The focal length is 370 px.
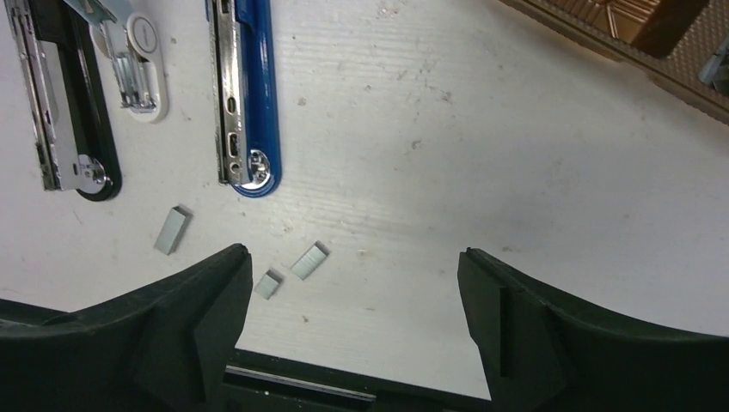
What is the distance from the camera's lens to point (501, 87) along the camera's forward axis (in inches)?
8.67

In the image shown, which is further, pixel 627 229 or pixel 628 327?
pixel 627 229

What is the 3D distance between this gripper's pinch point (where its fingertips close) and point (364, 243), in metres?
0.108

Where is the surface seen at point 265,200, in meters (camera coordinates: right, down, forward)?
(-0.067, -0.003, 0.260)

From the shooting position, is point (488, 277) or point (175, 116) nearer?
point (488, 277)

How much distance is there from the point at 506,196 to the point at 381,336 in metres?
0.133

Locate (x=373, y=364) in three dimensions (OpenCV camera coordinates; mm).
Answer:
(9, 120, 280)

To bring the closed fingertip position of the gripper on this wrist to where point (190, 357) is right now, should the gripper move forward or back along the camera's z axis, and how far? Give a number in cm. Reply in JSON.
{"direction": "back", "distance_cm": 5.4}

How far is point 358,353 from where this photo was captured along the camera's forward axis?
27.9cm

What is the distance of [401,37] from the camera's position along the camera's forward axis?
0.222 metres

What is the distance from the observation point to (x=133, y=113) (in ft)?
0.825

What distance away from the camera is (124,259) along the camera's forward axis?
0.949 feet

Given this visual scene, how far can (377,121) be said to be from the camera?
23.6 cm

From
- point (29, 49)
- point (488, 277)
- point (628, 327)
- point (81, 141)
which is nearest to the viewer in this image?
point (628, 327)

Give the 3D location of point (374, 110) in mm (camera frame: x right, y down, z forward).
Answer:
(8, -60, 234)

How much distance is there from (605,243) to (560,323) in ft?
0.642

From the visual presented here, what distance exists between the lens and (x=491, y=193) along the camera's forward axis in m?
0.236

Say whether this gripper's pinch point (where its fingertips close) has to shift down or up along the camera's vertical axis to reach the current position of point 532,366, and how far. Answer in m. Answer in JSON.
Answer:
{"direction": "down", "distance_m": 0.019}

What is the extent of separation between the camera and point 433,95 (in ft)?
0.745

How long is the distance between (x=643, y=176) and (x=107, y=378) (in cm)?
26.8

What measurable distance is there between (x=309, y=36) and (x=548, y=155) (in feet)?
0.538

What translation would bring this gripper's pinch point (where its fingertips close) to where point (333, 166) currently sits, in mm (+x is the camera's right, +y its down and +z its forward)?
(-16, -44, 98)

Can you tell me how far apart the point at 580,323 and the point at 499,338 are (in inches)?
1.45

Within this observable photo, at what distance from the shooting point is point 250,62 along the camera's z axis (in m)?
0.228

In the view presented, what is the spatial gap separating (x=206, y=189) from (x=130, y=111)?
7.2 cm

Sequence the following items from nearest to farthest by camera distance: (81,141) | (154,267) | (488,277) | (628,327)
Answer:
(628,327) < (488,277) < (81,141) < (154,267)

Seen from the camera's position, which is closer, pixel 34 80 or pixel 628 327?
pixel 628 327
